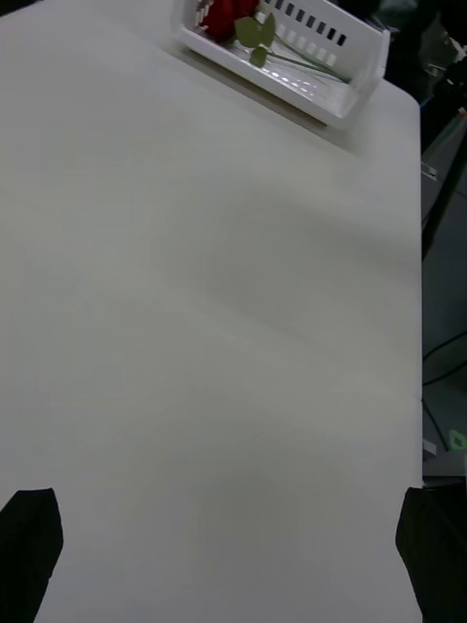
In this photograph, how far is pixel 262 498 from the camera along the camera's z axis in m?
0.324

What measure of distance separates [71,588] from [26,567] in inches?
8.46

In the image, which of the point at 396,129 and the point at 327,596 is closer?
the point at 327,596

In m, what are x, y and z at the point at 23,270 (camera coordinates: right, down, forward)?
(-0.197, -0.040, 0.360)

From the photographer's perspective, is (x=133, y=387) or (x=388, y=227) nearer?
(x=133, y=387)

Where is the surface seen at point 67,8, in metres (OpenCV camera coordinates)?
(-0.273, -0.507, 0.630)

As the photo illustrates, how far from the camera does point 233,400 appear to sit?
364 mm

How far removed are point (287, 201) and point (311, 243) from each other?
3.17 inches

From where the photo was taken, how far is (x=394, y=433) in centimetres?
40.7

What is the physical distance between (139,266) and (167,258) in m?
0.034

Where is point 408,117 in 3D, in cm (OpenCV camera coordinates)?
(41.5, -45.9, 88.9)

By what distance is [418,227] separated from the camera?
0.647 meters

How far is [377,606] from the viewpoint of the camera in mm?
310

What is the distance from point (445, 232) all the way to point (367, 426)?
216.5 cm

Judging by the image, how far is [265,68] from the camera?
74.3cm

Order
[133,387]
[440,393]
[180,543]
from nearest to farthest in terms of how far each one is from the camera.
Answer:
[180,543] → [133,387] → [440,393]

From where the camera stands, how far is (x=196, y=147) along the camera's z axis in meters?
0.549

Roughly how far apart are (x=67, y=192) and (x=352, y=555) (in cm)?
46.1

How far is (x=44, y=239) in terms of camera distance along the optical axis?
0.384m

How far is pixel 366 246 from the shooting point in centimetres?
56.4

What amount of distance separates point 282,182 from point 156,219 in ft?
0.741

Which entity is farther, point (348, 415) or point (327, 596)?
point (348, 415)

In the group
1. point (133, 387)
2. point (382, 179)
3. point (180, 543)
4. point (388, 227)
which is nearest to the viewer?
point (180, 543)
